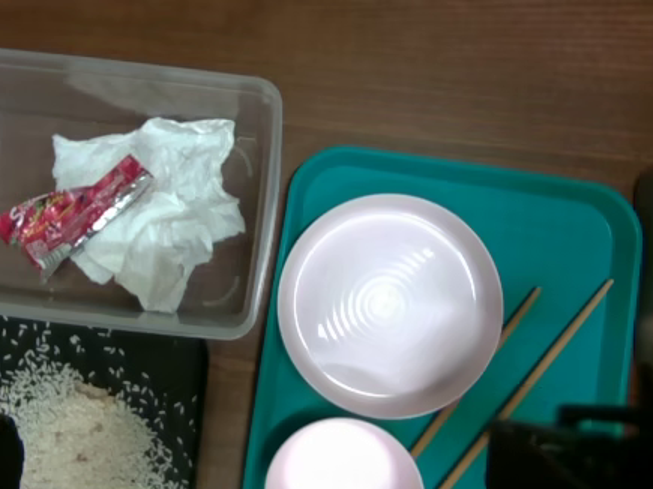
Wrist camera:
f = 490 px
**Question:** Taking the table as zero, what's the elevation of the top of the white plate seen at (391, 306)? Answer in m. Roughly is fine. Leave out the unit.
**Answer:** 0.02

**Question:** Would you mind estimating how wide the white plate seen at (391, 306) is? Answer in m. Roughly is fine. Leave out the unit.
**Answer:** 0.19

